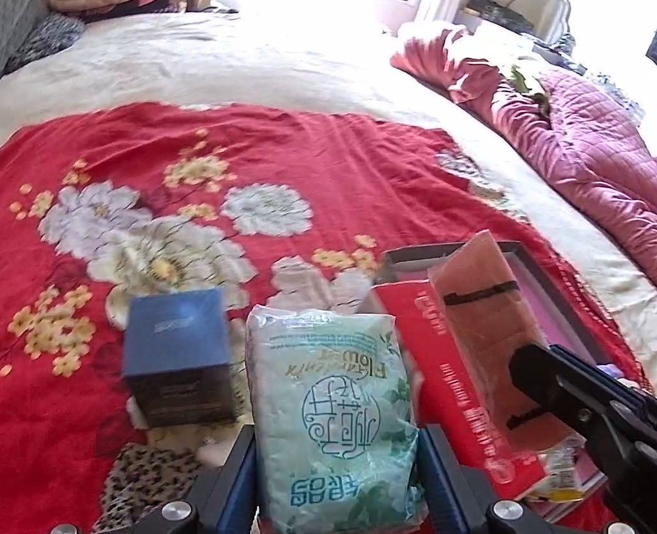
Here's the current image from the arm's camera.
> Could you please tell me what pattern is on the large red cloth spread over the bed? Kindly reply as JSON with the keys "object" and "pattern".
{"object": "red cloth", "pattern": "floral"}
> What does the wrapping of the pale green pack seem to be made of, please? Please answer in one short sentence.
The wrapping seems to be made of thin, shiny plastic.
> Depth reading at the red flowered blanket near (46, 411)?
About 23.1 centimetres
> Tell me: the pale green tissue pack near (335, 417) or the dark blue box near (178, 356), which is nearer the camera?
The pale green tissue pack
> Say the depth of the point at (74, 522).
About 18.4 centimetres
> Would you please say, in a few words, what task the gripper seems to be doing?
Grasping a pale green pack
